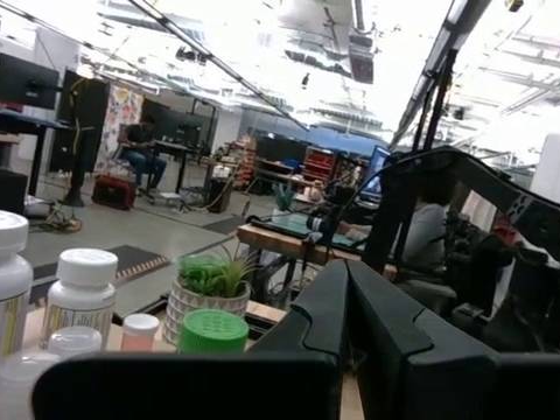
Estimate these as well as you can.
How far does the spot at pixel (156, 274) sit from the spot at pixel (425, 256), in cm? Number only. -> 235.8
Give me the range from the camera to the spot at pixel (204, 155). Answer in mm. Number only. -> 5862
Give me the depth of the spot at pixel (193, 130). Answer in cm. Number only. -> 581.5
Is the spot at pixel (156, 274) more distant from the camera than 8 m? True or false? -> False.
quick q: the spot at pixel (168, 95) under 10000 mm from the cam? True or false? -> True.
